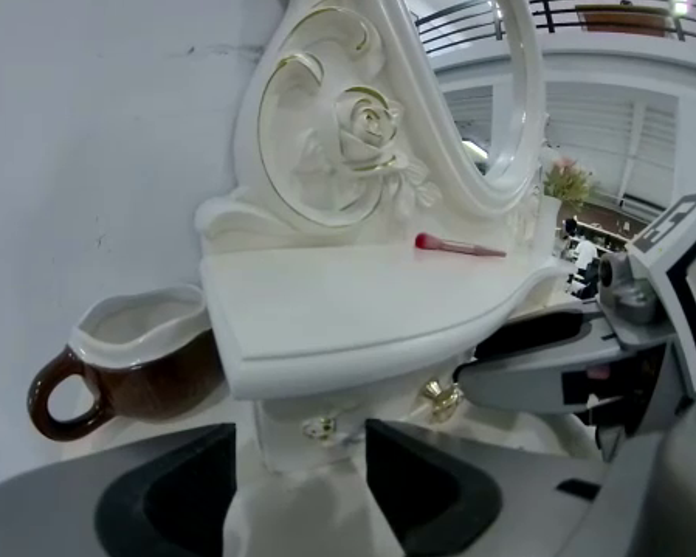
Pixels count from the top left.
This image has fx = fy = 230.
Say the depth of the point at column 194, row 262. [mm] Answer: The camera sees the point at column 194, row 262 at a depth of 160 millimetres.
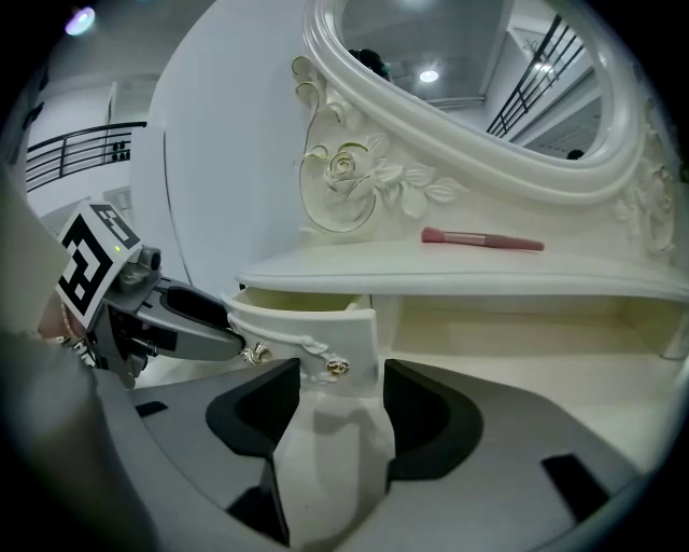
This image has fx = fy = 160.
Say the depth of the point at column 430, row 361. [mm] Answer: The camera sees the point at column 430, row 361 at a depth of 128 millimetres.
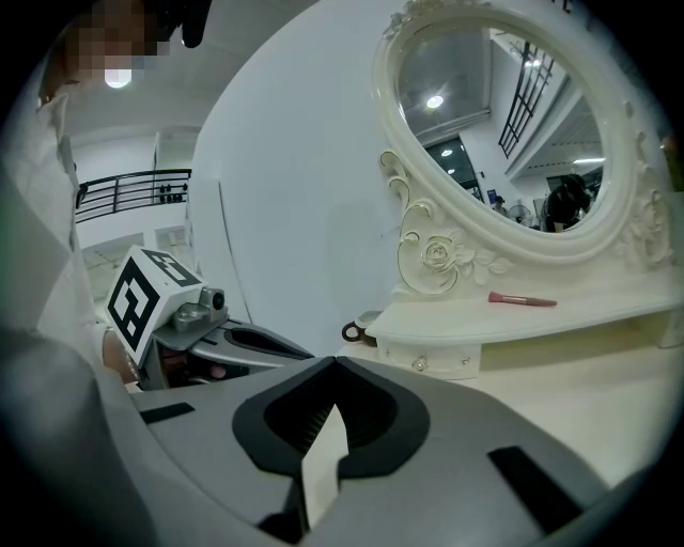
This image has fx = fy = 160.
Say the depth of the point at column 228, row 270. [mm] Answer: The camera sees the point at column 228, row 270 at a depth of 1003 millimetres.
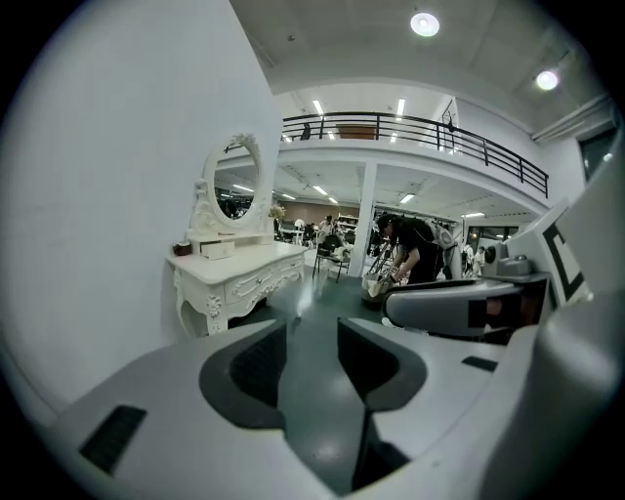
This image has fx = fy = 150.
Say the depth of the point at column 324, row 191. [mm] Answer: The camera sees the point at column 324, row 191 at a depth of 4993 millimetres.
